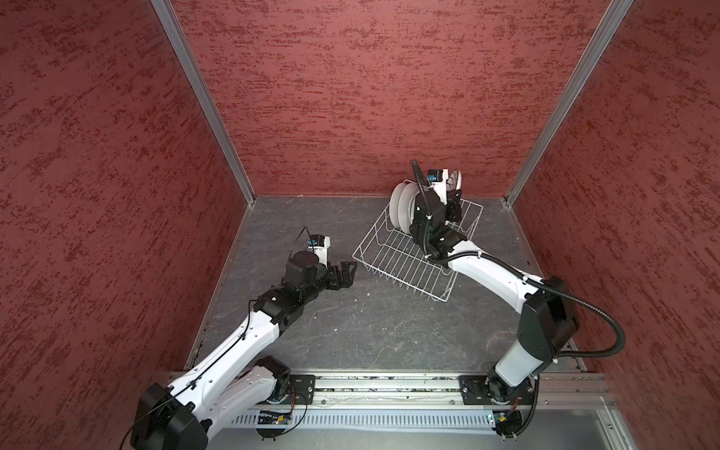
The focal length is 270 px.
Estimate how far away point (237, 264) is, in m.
1.03
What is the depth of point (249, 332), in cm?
50.5
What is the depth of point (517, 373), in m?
0.60
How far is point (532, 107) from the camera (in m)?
0.96
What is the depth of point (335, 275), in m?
0.69
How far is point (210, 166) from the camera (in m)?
0.97
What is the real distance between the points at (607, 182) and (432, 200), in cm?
57.3
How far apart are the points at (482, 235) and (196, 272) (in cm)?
106.2
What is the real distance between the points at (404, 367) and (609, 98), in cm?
97.5
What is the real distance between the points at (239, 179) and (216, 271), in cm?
41.4
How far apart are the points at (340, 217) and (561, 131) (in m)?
0.89
